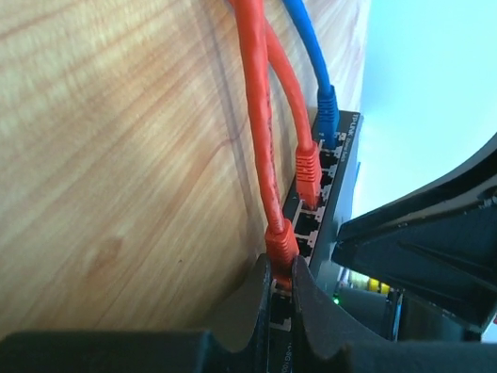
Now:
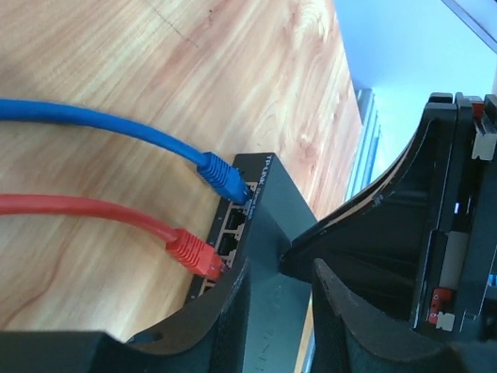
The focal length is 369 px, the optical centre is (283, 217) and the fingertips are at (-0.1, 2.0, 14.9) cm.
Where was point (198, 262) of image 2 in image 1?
[315, 180]
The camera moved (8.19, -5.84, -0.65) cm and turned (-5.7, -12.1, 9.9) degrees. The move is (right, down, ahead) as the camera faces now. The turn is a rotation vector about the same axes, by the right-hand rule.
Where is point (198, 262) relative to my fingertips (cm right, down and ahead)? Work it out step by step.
In image 1: (315, 180)
Lens distortion: small
With the camera's turn undone = (315, 180) rotated by (5.7, 12.1, -9.9) degrees = (386, 128)
Disparity in x = 386 − 198 = 188 px
Pixels from centre = 386 − 283 = 103 px
Depth = (focal length × move right − pixels from centre × move ahead) / disparity = (369 × 8.19 − 103 × (-0.65)) / 188 = (3022.11 − (-66.95)) / 188 = 3089.06 / 188 = 16.4 cm
Right of the camera = (x − centre x) × depth / focal length = (198 − 283) × 16.4 / 369 = -3.8 cm
Down from the camera = (y − centre y) × depth / focal length = (262 − 217) × 16.4 / 369 = 2.0 cm
From the fingertips = (right, down, depth) − fingertips = (-3.8, 2.0, 16.4) − (-0.1, 2.0, 14.9) = (-3.7, 0.0, 1.5) cm
Would closing now pinch that exact spot? maybe
